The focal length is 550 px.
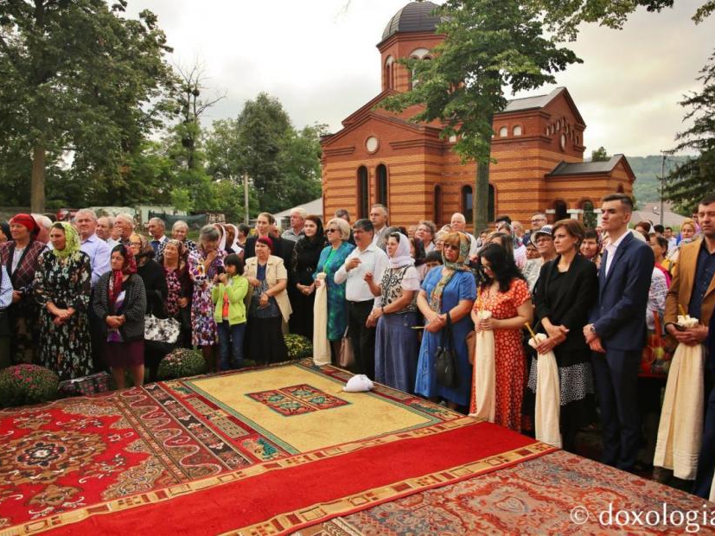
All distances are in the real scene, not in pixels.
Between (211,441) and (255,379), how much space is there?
1985 millimetres

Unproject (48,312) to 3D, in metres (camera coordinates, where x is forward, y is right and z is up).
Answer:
(6.10, -3.40, -0.49)

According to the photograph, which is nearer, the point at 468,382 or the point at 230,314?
the point at 468,382

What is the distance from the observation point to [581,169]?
81.4 ft

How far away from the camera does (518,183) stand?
2505cm

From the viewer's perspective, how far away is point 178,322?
6985 millimetres

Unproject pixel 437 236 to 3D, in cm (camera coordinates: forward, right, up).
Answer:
(710, 103, 41)

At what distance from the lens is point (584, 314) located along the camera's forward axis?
4503 millimetres

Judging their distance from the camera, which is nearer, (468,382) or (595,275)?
(595,275)

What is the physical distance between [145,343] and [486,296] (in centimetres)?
424

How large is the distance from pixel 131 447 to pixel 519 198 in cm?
2299

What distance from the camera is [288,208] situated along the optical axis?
53624mm

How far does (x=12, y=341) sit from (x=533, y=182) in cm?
2236

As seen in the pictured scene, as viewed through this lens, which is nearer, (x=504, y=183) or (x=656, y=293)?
(x=656, y=293)

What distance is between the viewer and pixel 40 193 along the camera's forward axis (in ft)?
78.4

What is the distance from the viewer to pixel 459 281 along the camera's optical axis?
541 cm

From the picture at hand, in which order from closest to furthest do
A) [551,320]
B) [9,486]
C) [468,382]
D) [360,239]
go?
[9,486], [551,320], [468,382], [360,239]

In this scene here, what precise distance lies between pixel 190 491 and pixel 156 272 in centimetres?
353

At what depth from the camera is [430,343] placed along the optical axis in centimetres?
553

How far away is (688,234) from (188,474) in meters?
9.77

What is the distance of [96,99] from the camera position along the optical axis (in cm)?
2372

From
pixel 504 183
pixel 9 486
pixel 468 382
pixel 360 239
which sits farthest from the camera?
pixel 504 183

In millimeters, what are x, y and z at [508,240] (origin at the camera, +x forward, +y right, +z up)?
(5198, 1433, 258)
